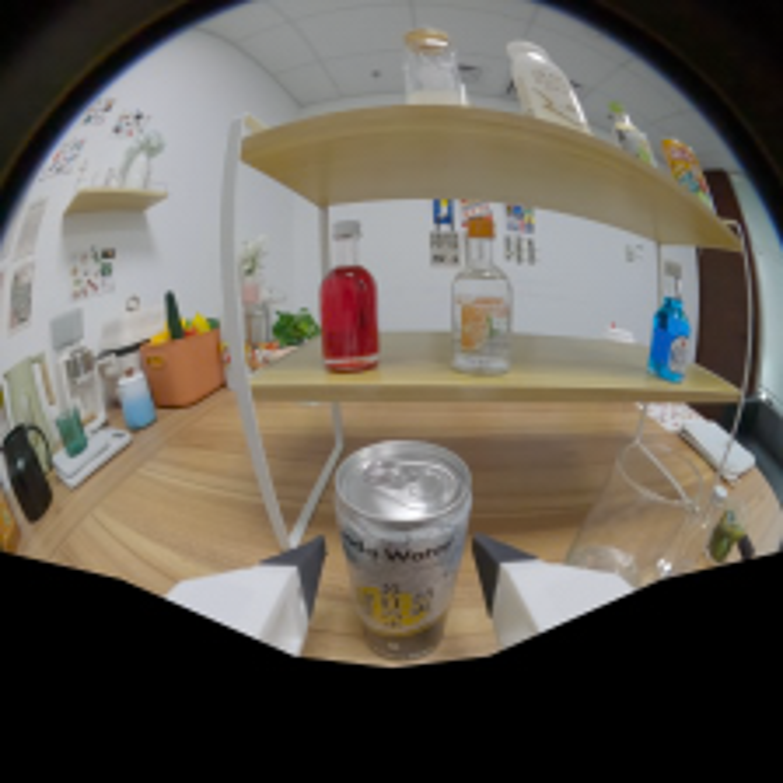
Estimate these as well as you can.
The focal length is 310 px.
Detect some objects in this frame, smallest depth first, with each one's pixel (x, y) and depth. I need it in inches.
silver soda water can: [400, 505], 3.9 in
two-tier wooden shelf: [396, 152], 6.6 in
clear glass bottle: [480, 295], 6.6 in
red liquid bottle: [347, 291], 7.0 in
orange basket: [187, 372], 21.3 in
glass jar: [256, 319], 23.6 in

